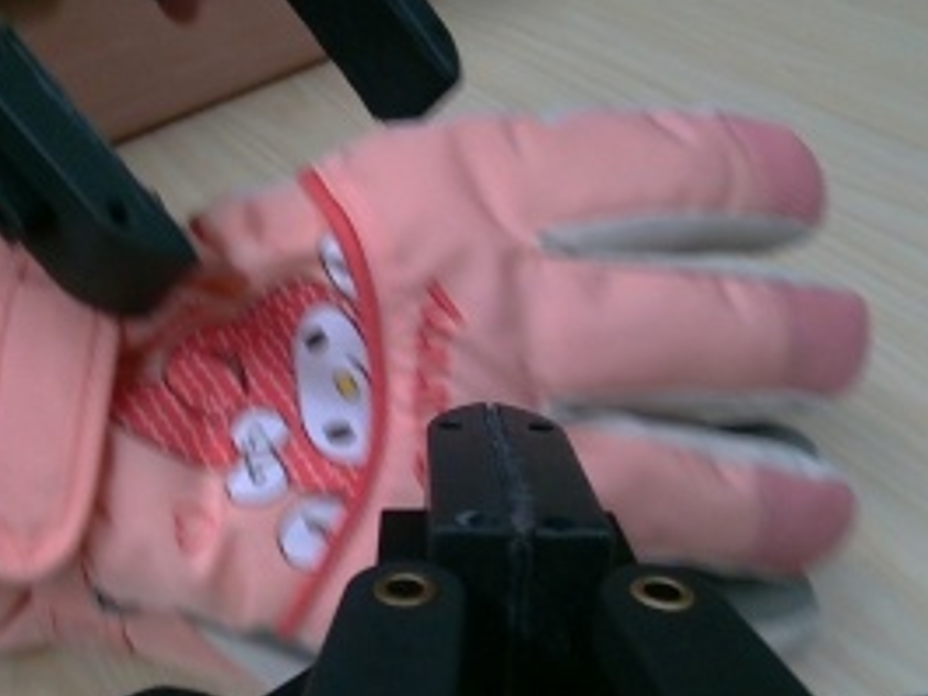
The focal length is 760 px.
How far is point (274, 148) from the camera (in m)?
0.325
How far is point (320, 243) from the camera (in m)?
0.132
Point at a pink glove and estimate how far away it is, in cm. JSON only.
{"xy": [54, 473], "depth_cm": 12.9}
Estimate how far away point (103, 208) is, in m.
0.102
